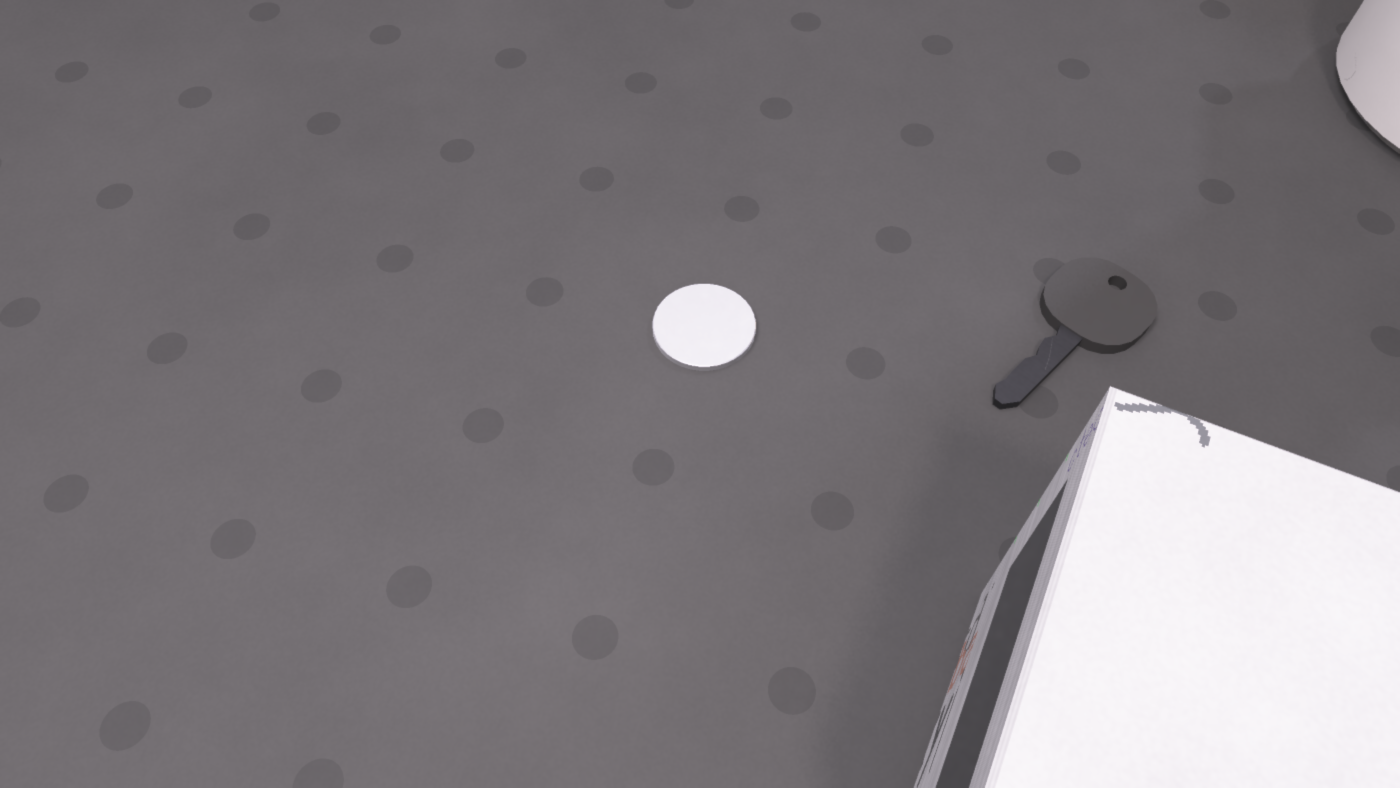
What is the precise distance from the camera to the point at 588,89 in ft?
0.837

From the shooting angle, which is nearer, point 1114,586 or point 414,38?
point 1114,586

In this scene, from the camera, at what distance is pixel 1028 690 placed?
0.103m

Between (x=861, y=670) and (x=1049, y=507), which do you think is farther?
(x=861, y=670)

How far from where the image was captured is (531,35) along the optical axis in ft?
0.875

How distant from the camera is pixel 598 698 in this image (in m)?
0.171

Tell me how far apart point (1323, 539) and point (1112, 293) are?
0.364ft

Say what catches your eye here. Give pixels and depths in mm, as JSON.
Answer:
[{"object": "key", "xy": [1082, 321], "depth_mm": 211}]

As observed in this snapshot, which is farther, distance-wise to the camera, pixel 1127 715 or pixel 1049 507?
pixel 1049 507

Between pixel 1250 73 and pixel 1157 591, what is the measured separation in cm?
20.5

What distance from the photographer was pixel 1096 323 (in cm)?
21.1

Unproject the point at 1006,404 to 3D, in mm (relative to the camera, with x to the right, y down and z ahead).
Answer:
(61, 2, 201)

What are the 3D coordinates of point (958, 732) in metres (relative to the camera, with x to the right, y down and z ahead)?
(0.035, 0.045, 0.135)

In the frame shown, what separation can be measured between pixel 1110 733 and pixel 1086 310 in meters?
0.130

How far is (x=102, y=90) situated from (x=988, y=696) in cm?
25.4

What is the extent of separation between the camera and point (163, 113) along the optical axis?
0.819ft

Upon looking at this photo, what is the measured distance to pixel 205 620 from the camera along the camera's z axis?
7.01 inches

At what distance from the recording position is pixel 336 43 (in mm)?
264
